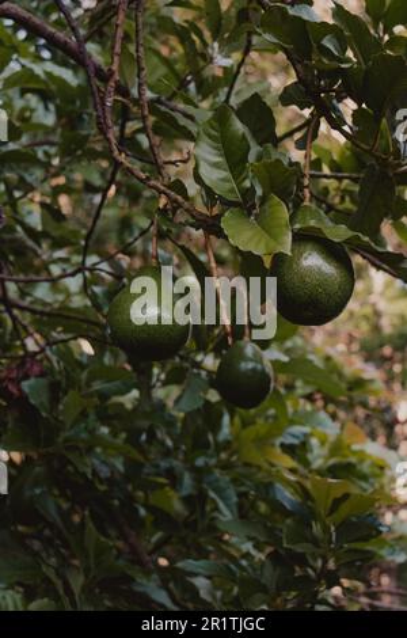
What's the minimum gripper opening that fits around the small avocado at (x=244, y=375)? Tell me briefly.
0.07 m wide.

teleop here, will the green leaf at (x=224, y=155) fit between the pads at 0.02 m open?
no

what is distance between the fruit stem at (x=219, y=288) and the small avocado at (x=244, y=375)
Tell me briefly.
Around 0.21 m, point to point.

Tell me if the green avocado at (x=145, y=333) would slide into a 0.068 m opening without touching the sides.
no

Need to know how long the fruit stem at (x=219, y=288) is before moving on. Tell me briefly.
0.12 m end to end.

